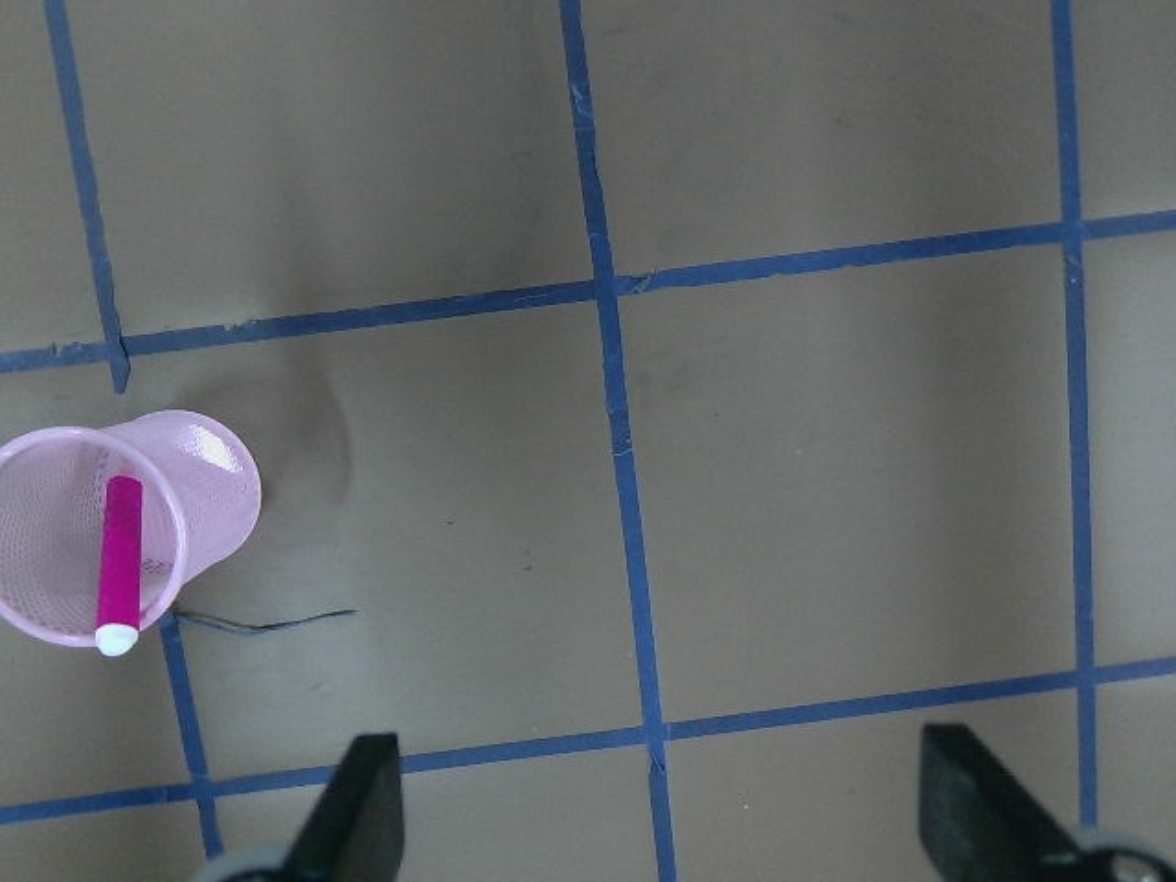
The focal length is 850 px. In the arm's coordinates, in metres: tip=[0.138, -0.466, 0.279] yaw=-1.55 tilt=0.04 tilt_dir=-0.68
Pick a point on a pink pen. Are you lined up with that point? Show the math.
Pink pen: pixel (116, 629)
Where the gripper would land: (602, 507)
Gap right in the picture ≈ -0.195 m
Gap up in the picture ≈ -0.025 m
Picture right, in the arm's axes = (cos(yaw), sin(yaw)) = (cos(-1.55), sin(-1.55)) = (0.021, -1.000)
Picture up, in the arm's axes = (-sin(yaw), cos(yaw)) = (1.000, 0.021)
Move = gap right × picture right + gap up × picture up = -0.195 × (0.021, -1.000) + (-0.025) × (1.000, 0.021) = (-0.029, 0.194) m
Goal = tip + move = (0.138, -0.466) + (-0.029, 0.194) = (0.109, -0.272) m
Distance to move = √((-0.029)² + 0.194²) = 0.196 m
Lined up (within 0.02 m)? 0.196 ≥ 0.02, so no
